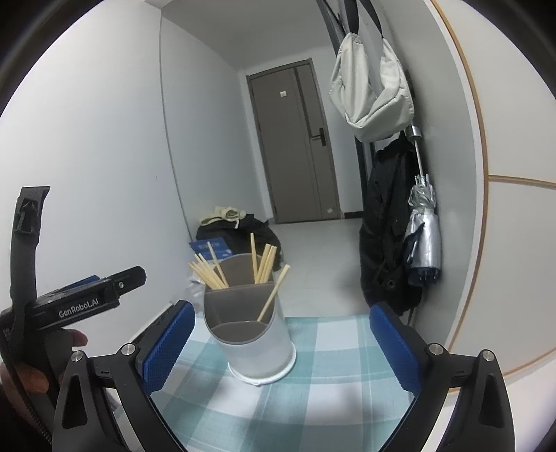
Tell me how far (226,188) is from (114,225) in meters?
1.18

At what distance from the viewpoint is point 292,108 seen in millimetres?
2198

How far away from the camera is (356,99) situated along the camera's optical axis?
0.39m

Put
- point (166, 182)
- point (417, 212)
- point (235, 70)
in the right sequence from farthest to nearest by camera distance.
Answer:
point (235, 70), point (166, 182), point (417, 212)

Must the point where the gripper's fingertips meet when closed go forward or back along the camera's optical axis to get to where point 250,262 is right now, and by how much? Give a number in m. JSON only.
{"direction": "forward", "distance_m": 0.193}

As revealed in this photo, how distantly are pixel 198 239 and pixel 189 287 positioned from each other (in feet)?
1.12

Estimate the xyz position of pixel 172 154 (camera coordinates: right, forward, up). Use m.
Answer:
(-0.767, 1.250, 0.597)

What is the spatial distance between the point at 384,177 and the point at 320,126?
2141 mm

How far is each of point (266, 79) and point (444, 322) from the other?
2.87m

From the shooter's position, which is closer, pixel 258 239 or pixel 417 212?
pixel 417 212

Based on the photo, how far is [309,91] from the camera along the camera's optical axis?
2.05 m

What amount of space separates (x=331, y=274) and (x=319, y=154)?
61.03 inches

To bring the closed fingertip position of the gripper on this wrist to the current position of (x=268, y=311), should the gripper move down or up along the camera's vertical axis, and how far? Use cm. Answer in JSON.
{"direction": "down", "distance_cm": 6.2}

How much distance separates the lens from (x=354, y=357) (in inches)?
11.70

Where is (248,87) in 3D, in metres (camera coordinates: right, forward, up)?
(-0.440, 2.184, 1.947)

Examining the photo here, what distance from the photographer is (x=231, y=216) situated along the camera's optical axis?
144.7 cm

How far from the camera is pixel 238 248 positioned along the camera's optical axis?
1.39 m

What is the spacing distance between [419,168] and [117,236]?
1265 millimetres

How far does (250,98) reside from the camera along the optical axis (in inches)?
88.29

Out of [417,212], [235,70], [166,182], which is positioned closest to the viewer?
[417,212]

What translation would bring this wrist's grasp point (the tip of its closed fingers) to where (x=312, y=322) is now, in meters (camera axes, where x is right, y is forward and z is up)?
(0.056, 0.273, -0.126)

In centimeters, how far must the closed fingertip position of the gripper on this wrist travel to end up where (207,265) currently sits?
21.5

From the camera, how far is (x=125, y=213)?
923 millimetres

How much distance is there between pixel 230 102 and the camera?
197.2cm

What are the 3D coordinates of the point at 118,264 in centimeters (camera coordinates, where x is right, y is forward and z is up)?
(-85.4, 86.3, -12.4)

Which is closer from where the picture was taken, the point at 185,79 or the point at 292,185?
the point at 185,79

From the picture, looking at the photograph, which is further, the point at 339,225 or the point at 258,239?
the point at 339,225
